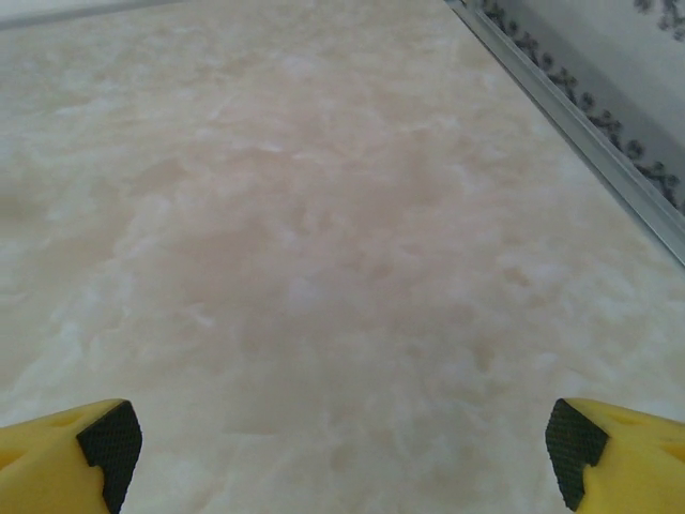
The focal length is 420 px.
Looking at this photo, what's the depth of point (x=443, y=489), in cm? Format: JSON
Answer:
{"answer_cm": 16.2}
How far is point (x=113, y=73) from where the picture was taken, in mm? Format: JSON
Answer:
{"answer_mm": 318}
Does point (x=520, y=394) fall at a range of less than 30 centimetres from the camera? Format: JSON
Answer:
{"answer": true}
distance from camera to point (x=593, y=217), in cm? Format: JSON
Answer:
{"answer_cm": 23.3}
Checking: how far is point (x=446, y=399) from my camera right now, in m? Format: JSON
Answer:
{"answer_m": 0.181}
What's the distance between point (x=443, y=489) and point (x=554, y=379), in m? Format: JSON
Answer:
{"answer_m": 0.069}
